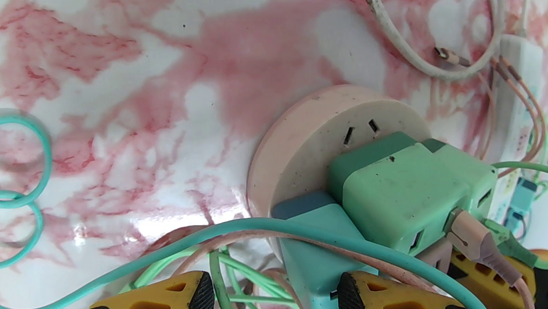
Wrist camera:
* **fingertips to the round pink socket located at (310,133) (inches):** 2
* **distance, fingertips to the green plug located at (403,189) (inches):** 2
* **the teal plug located at (310,258) horizontal side vs hand:** right
* **lens-to-teal plug located at (310,258) distance (inches):** 4
